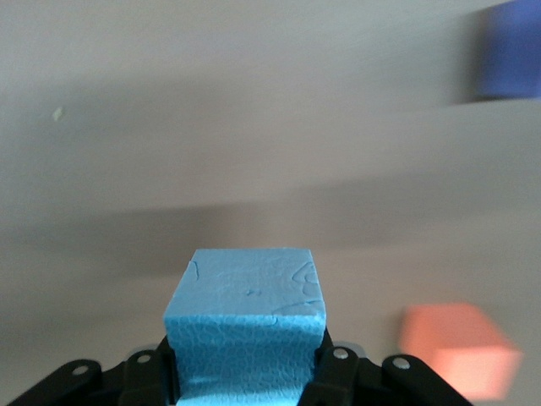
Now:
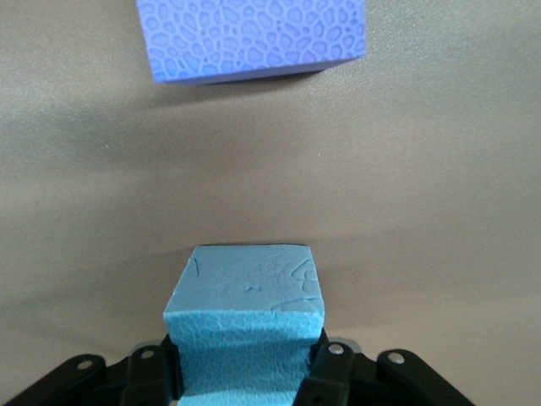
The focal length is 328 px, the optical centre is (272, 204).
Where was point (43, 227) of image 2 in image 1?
[372, 169]
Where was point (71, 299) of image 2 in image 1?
[369, 215]
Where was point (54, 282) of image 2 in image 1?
[364, 204]
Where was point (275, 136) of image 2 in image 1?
[517, 122]
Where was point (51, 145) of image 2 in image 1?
[397, 120]
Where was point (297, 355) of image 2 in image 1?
moved
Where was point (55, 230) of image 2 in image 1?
[378, 171]
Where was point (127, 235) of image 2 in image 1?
[417, 176]
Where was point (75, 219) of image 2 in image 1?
[392, 165]
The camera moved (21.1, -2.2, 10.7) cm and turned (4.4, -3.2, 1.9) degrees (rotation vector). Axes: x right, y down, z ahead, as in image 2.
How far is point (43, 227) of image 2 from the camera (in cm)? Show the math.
In image 1: (372, 169)
Lens distortion: small
Without the rotation = (372, 169) rotated by (-4.4, 3.2, -1.9) degrees = (391, 190)
Parallax in x = 391 - 43 = 348 px
Pixels from centre = 391 - 272 = 119 px
Depth = (focal length * move right - pixels from centre * move ahead) / parallax = (328 * 21.1 - 119 * 10.7) / 348 = (6920.8 - 1273.3) / 348 = 5647.5 / 348 = 16.2 cm
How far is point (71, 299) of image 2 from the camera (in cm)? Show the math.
In image 1: (369, 215)
Lens distortion: small
Without the rotation = (369, 215) rotated by (-4.4, 3.2, -1.9) degrees = (391, 237)
Parallax in x = 391 - 71 = 320 px
Pixels from centre = 391 - 272 = 119 px
Depth = (focal length * move right - pixels from centre * move ahead) / parallax = (328 * 21.1 - 119 * 10.7) / 320 = (6920.8 - 1273.3) / 320 = 5647.5 / 320 = 17.6 cm
